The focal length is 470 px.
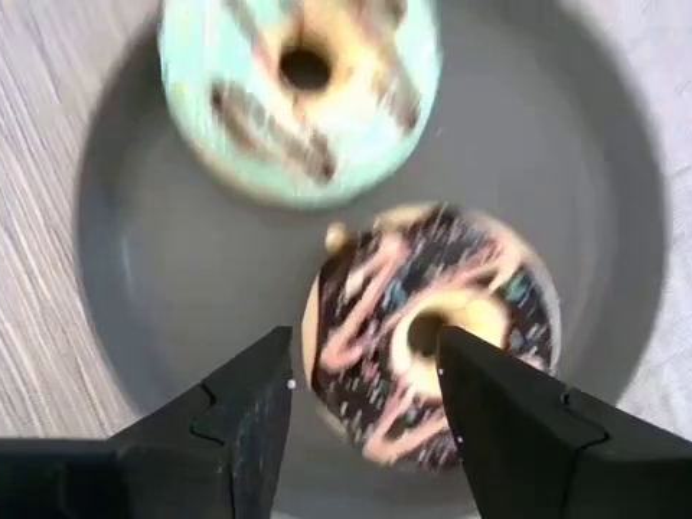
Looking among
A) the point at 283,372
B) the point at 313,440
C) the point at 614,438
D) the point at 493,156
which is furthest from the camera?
the point at 493,156

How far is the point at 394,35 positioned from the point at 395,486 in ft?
0.452

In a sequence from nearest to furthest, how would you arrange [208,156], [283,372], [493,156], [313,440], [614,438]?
1. [614,438]
2. [283,372]
3. [208,156]
4. [313,440]
5. [493,156]

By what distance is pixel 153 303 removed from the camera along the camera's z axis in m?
0.146

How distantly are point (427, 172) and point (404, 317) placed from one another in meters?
0.058

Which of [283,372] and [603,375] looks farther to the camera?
[603,375]

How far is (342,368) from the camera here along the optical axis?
13.5 centimetres

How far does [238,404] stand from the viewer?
0.066 meters

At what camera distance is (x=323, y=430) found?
0.159 metres

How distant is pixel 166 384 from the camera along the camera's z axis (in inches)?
5.65

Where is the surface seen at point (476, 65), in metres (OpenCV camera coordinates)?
(0.047, -0.070, 0.173)

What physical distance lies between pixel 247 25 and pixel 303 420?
4.82 inches

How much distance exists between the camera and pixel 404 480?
0.151m

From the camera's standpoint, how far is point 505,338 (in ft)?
0.479

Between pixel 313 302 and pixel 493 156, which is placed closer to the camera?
pixel 313 302

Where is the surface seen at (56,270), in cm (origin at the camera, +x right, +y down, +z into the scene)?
(-9.6, 0.4, 14.7)

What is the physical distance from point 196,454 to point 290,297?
113mm

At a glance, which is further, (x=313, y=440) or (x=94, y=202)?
(x=313, y=440)

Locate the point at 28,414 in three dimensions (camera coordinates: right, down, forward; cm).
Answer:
(-10.5, 5.1, 14.4)

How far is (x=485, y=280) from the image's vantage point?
14.4 centimetres

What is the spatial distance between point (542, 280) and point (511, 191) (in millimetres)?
42

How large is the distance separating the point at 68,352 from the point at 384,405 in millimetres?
105

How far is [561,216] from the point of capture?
18.0 cm
